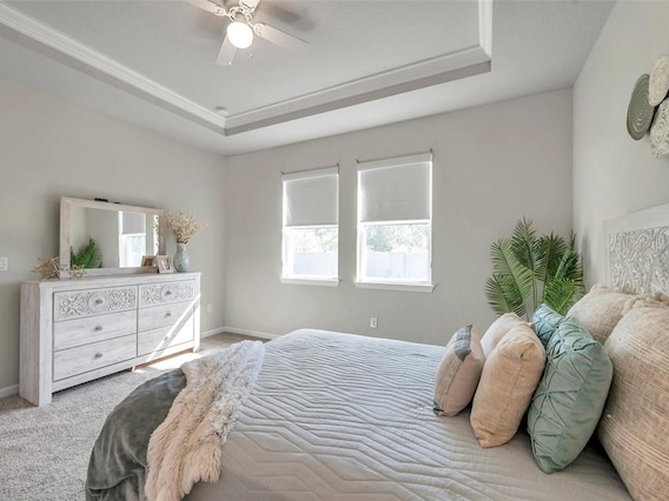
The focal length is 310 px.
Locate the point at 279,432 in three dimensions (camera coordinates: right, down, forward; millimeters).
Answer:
(-197, 654, 1113)

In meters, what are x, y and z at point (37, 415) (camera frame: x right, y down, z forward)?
(-2.23, 1.24, 2.30)

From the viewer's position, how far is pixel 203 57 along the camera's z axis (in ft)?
8.58

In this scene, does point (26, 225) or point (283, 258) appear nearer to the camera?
point (26, 225)

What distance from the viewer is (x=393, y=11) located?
2112 mm

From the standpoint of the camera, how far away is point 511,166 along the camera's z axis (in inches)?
120

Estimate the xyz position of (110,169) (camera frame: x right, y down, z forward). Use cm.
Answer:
(-246, -89, 337)

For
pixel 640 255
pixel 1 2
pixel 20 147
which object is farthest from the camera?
pixel 20 147

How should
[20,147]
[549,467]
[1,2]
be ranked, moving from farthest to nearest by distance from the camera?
[20,147], [1,2], [549,467]

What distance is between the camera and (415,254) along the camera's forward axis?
11.7ft

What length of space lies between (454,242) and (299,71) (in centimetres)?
226

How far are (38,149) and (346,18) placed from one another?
117 inches

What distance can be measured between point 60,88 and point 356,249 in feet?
10.8

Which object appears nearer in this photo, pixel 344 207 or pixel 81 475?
pixel 81 475

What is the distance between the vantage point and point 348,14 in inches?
84.5

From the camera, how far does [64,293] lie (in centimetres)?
259

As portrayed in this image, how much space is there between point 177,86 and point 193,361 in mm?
2765

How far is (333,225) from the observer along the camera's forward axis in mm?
3984

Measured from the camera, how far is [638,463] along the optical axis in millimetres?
776

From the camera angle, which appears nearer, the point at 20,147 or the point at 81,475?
the point at 81,475

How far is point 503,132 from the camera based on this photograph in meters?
3.06

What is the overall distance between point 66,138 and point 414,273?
3.83 m

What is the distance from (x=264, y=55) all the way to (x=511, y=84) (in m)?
2.16
